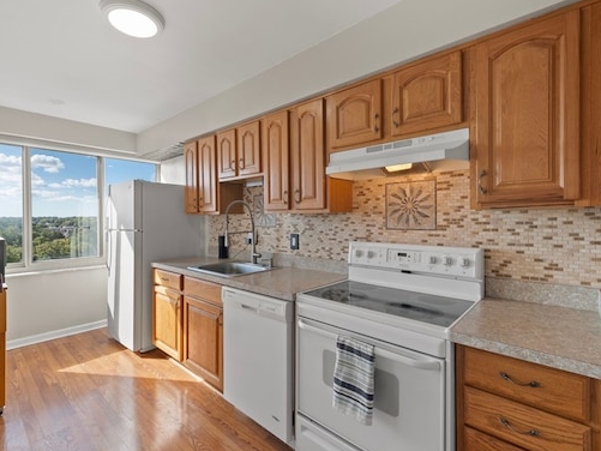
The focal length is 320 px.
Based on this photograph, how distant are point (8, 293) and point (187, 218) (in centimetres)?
192

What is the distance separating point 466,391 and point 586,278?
31.0 inches

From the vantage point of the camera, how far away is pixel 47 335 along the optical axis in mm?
3288

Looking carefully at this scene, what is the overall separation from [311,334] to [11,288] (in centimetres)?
331

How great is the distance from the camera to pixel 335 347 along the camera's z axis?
1.59 metres

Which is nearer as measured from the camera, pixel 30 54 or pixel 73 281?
pixel 30 54

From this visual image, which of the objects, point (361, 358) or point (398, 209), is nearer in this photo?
point (361, 358)

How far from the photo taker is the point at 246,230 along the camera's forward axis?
10.2 ft

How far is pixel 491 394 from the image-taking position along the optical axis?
3.96ft

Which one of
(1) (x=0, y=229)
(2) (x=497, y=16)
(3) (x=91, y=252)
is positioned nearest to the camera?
(2) (x=497, y=16)

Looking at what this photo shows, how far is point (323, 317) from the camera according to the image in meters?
1.64

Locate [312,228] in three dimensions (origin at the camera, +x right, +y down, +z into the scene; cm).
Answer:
(9, 2, 255)

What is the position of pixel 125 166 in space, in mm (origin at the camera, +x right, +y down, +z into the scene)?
(-2339, -792, 4071)

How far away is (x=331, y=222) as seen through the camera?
243cm

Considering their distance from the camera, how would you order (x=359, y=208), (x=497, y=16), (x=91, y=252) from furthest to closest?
(x=91, y=252) > (x=359, y=208) > (x=497, y=16)

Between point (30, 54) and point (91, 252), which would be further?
point (91, 252)

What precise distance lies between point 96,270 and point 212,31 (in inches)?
124

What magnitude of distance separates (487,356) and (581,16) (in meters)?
1.37

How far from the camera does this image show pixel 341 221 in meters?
2.37

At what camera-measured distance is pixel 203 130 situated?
2988mm

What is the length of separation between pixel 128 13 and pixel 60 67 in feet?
3.50

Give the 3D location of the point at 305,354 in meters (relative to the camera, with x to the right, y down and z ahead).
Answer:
(0.02, 0.69, 1.72)

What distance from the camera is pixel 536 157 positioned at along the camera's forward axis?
1.38 m
